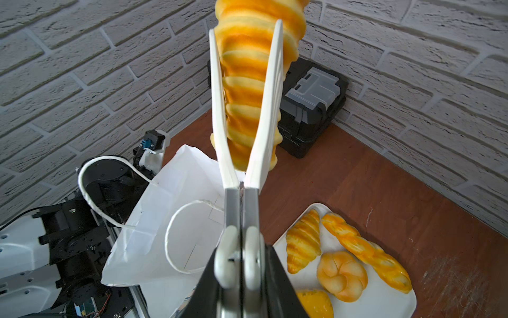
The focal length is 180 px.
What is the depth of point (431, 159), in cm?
44.6
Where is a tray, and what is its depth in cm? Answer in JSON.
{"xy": [381, 301], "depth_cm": 38.1}
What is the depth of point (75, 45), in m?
0.410
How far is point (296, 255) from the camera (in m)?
0.407
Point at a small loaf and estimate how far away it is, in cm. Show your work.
Location: (302, 236)
Endpoints: (286, 242), (319, 240)
Span in the image = √((319 − 286)² + (242 − 240)²) = 33 px
True span ≈ 7.6 cm
Distance from the camera = focal length × true span ÷ span in the image = 180 × 7.6 ÷ 33 = 41.5 cm
